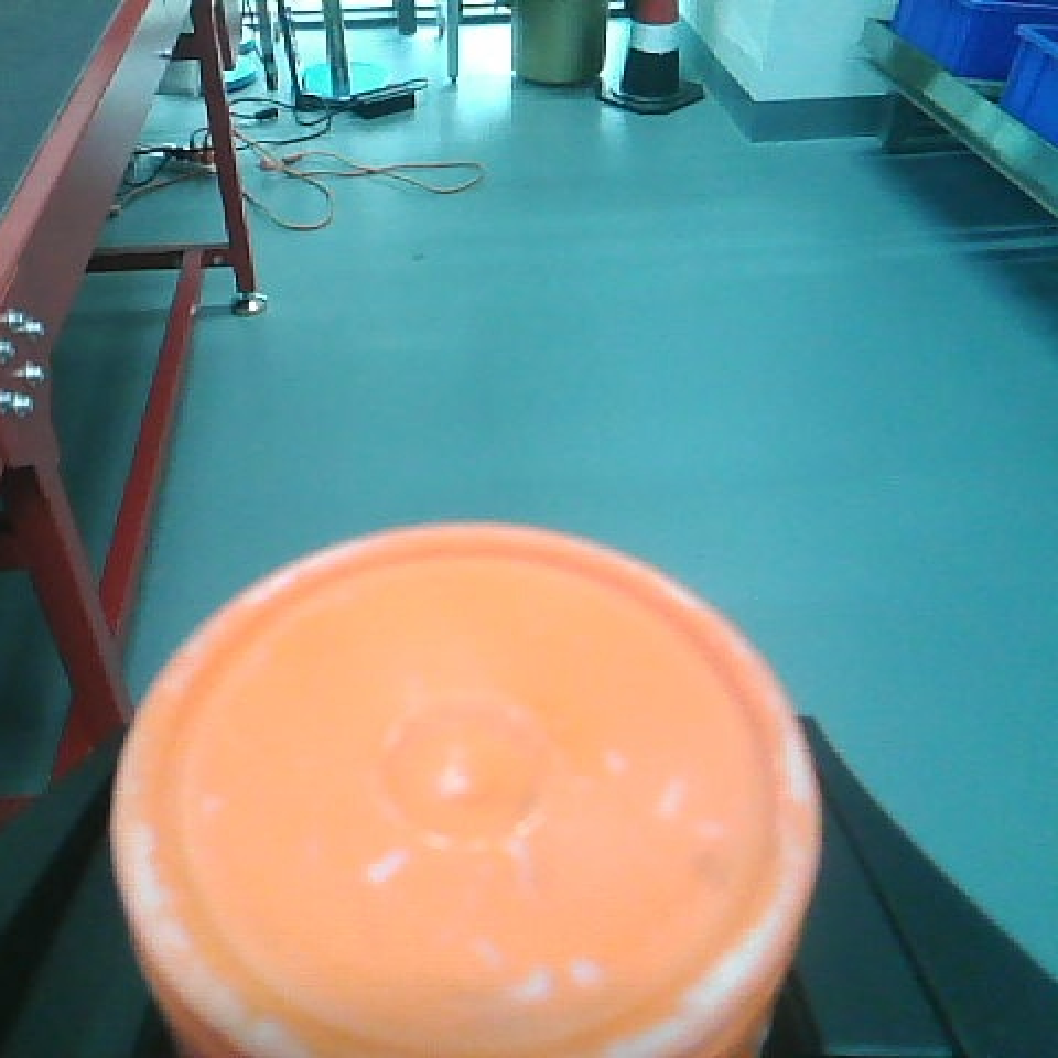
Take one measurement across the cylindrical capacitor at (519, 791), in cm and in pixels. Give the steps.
Real size: about 5.5 cm
Opposite edges: (115, 791), (816, 791)
Apparent size = 816 - 115 = 701 px
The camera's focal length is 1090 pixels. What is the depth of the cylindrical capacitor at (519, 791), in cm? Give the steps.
Depth = focal length * real size / apparent size = 1090 * 5.5 / 701 = 8.6 cm
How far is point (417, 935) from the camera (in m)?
0.08
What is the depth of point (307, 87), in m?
3.03
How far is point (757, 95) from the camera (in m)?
2.75
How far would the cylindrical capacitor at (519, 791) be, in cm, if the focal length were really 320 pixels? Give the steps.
Depth = focal length * real size / apparent size = 320 * 5.5 / 701 = 2.5 cm
